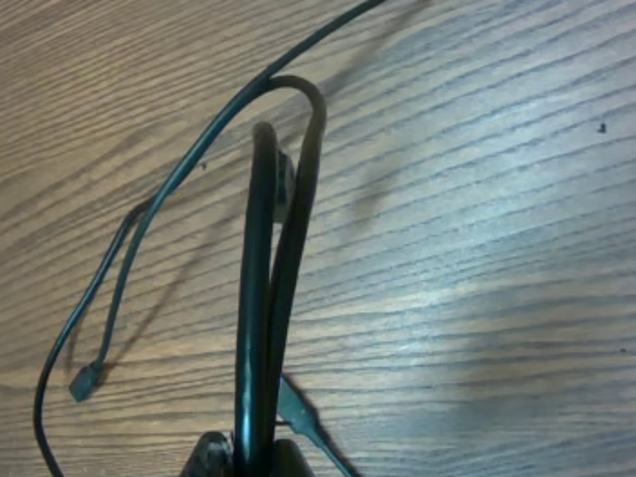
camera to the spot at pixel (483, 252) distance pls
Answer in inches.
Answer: 10.7 inches
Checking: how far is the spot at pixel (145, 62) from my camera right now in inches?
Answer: 12.8 inches
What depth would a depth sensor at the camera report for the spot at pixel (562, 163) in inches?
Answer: 10.4 inches
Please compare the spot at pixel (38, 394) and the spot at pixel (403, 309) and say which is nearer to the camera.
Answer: The spot at pixel (403, 309)
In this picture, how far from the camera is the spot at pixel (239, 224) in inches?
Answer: 12.0 inches
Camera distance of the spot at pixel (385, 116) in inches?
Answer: 11.2 inches
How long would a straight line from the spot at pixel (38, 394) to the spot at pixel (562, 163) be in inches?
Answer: 12.3 inches
